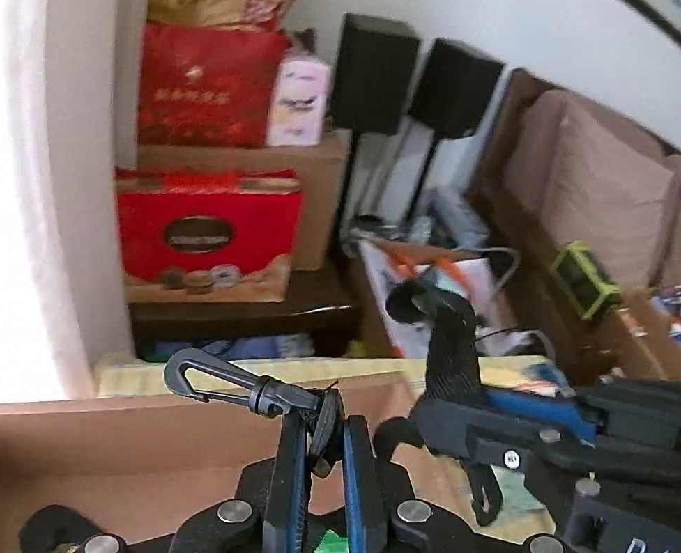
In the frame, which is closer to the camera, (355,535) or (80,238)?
(355,535)

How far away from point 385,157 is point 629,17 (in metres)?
0.975

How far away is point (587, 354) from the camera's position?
68.7cm

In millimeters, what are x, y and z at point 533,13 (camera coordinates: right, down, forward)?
(538, -743, 947)

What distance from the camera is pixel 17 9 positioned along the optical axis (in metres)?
0.180

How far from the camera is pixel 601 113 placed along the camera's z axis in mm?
1025

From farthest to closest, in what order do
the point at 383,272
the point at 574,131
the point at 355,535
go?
1. the point at 574,131
2. the point at 383,272
3. the point at 355,535

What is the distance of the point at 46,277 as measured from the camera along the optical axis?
0.299m

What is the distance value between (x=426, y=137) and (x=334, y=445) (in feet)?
3.748

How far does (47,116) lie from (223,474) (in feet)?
1.127

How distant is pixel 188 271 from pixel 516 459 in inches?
26.54

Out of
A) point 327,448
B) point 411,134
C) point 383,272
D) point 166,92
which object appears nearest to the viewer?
point 327,448

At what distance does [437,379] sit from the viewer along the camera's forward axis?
15.5 centimetres

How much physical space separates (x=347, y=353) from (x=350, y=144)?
466 mm

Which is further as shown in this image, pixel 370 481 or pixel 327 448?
pixel 327 448

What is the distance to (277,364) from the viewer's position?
469 millimetres

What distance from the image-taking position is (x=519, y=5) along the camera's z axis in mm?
930

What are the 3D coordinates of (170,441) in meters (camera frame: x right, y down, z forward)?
(-0.139, 0.133, 0.312)

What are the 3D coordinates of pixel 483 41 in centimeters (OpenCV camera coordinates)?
(38.7, -64.1, 99.3)

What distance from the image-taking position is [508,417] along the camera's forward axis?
12.3 cm

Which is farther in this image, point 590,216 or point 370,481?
point 590,216

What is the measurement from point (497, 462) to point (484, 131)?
1243 millimetres

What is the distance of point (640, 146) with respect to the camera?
107.0 centimetres
